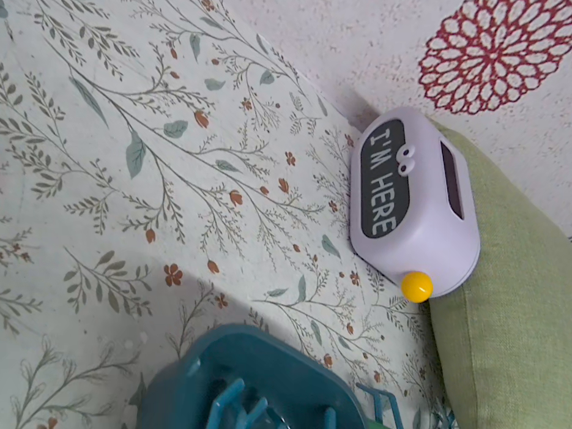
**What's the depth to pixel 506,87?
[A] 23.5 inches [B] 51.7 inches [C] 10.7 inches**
[A]

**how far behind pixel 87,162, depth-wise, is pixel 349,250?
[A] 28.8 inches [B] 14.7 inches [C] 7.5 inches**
[C]

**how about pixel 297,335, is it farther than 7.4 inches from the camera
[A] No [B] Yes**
[B]

